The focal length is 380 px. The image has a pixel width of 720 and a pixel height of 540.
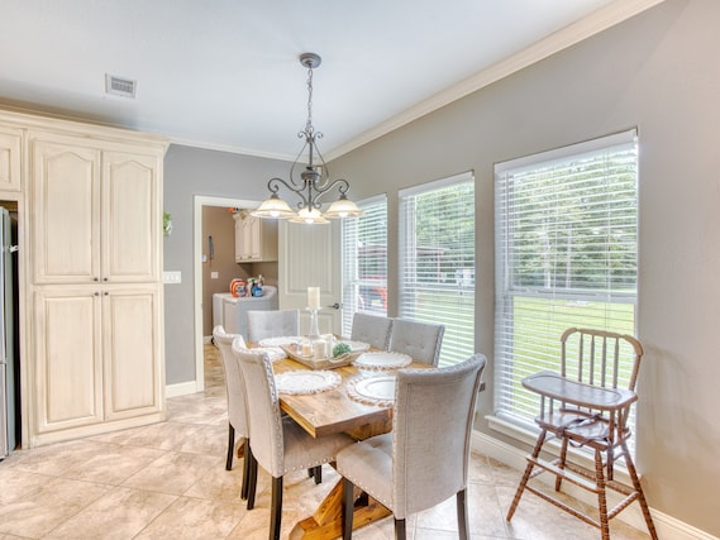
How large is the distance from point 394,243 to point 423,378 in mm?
2106

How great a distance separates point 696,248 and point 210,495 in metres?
2.78

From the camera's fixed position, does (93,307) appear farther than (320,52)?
Yes

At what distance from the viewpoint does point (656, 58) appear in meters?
1.77

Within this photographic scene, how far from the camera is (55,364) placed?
9.18ft

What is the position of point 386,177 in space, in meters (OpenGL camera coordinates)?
(0.25, 0.85, -3.46)

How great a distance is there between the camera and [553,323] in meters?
2.23

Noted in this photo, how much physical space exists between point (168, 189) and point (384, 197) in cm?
217

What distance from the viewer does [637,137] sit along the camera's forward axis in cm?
184

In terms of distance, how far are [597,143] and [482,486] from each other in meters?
2.04

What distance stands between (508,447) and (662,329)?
1197mm

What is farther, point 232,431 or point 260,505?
point 232,431

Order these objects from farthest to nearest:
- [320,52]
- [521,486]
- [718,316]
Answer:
1. [320,52]
2. [521,486]
3. [718,316]

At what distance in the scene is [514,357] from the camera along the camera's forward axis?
8.02 feet

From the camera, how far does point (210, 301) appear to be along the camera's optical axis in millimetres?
6233

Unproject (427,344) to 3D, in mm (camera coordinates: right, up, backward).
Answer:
(438, -486, -2442)

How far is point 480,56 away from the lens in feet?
7.62

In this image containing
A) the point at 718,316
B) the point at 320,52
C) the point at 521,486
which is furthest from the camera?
the point at 320,52

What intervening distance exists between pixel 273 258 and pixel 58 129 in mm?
2936

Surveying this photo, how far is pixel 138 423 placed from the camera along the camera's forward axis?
123 inches

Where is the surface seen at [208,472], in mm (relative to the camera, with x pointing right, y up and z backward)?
(-970, -1294, -2407)

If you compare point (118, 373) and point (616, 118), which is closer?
point (616, 118)

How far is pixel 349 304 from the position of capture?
404cm
